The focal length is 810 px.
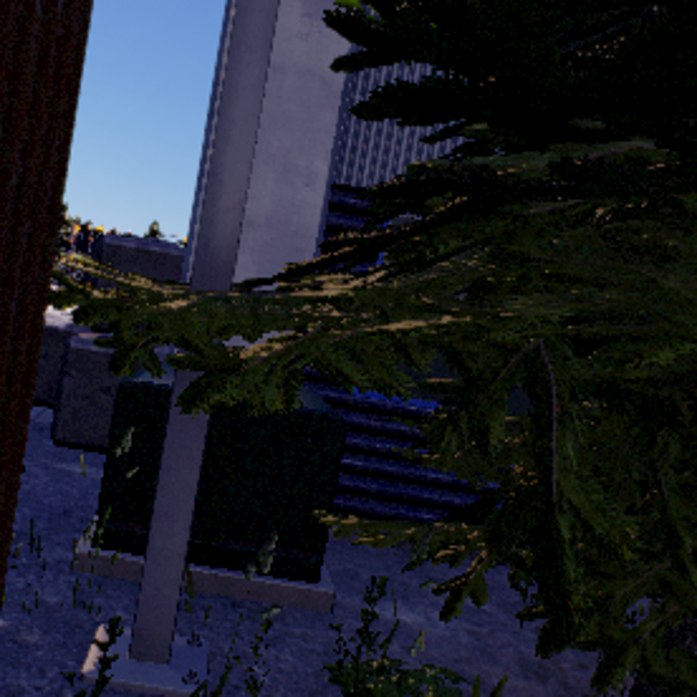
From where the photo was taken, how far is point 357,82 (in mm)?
6246

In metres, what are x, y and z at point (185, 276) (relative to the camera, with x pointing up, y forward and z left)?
(0.54, 5.92, 1.24)

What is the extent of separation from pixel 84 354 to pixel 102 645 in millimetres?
4996

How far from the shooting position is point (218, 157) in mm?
3329

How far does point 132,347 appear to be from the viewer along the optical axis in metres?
2.56

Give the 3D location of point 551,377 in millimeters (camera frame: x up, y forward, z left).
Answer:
(-98, 2836, -658)

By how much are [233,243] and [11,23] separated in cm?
197

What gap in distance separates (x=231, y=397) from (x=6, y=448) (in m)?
0.80

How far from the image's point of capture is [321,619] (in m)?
4.47

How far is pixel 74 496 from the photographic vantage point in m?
5.88

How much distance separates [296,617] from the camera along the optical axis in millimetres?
4422

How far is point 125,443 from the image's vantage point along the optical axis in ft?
12.9

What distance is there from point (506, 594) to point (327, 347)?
346 cm

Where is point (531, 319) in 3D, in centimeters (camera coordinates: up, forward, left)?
(7, 211, -44)

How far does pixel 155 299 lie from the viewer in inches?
114

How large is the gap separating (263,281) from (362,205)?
2.42m

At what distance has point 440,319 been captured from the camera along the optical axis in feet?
7.19

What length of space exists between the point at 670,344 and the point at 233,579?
3.29 meters
